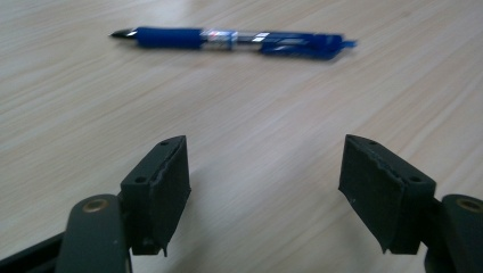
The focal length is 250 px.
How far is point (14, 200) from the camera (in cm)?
10.9
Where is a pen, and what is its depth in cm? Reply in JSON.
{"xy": [319, 46], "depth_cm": 14.9}
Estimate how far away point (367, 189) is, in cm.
8.1
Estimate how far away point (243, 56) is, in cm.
15.6
